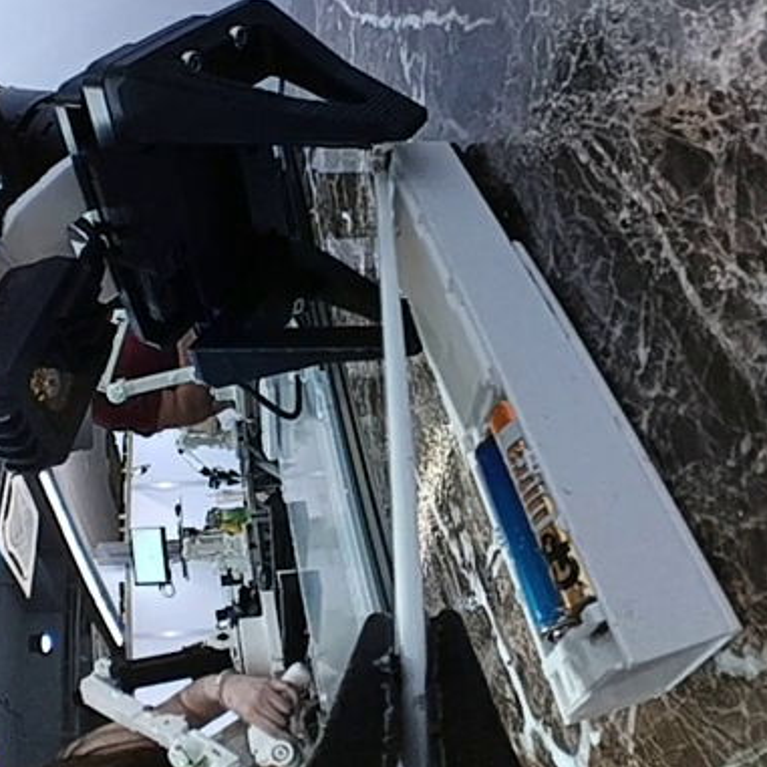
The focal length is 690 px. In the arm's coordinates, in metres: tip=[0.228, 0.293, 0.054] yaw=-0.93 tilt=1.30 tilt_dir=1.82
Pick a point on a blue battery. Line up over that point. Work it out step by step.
Blue battery: at (538, 588)
Where the gripper would land: (553, 612)
Gap right in the image: about -0.006 m
Gap up in the image: about 0.002 m
Image right, in the arm's axes = (cos(yaw), sin(yaw)) = (cos(-0.93), sin(-0.93)) = (0.598, -0.802)
Image up, in the arm's axes = (-sin(yaw), cos(yaw)) = (0.802, 0.598)
Move = gap right * image right + gap up * image up = -0.006 * (0.598, -0.802) + 0.002 * (0.802, 0.598) = (-0.002, 0.006) m
Goal = tip + move = (0.228, 0.293) + (-0.002, 0.006) = (0.226, 0.299) m
Distance to move = sqrt((-0.002)^2 + 0.006^2) = 0.006 m
Already lined up (within 0.02 m)? 0.006 < 0.02, so yes
